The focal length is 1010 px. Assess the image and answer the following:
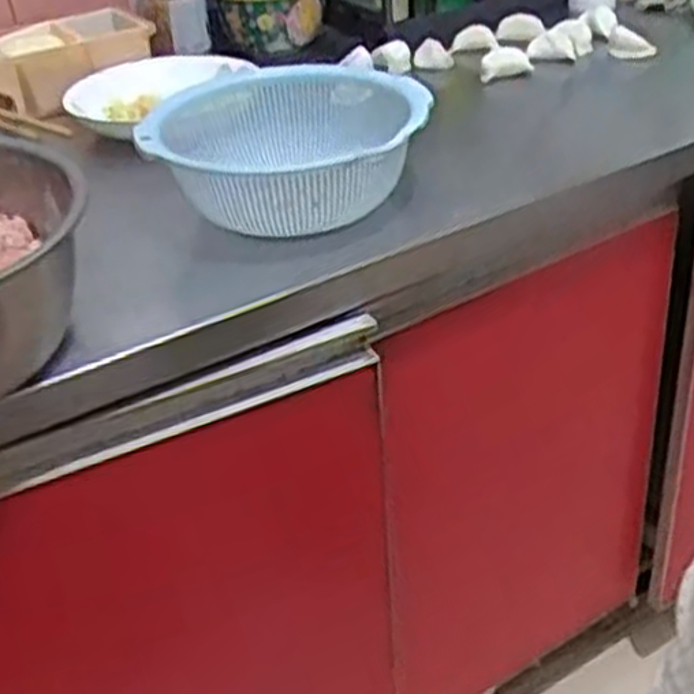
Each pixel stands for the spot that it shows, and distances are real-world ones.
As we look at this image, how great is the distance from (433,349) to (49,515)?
35.3 cm

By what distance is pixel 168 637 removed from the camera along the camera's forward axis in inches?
36.07

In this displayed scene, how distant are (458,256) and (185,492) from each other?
0.294 m

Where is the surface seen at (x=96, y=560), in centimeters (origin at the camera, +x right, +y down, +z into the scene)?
(-20.3, 17.3, 82.1)

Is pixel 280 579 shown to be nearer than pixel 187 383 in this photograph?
No

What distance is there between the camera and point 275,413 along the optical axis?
2.604ft

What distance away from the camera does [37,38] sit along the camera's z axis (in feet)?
3.805

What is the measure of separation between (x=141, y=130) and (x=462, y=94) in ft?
1.543

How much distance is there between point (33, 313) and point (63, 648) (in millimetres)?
363

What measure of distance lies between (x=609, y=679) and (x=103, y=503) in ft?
2.834

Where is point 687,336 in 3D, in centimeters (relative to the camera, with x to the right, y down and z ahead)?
(35.6, -1.1, 104.5)

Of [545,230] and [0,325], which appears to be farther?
[545,230]

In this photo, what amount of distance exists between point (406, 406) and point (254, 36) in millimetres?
501

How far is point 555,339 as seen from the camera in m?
1.002

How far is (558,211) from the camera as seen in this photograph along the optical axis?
34.17 inches

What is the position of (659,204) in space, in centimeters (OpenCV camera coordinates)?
(30.6, -14.0, 98.4)

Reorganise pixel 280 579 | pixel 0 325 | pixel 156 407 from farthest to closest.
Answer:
pixel 280 579, pixel 156 407, pixel 0 325

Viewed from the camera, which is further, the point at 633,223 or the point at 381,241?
the point at 633,223

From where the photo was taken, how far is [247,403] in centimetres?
77.5

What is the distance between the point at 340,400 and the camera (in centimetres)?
82.3

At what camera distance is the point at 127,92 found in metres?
1.084

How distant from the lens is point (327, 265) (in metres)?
0.778

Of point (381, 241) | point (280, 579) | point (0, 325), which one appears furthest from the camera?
point (280, 579)
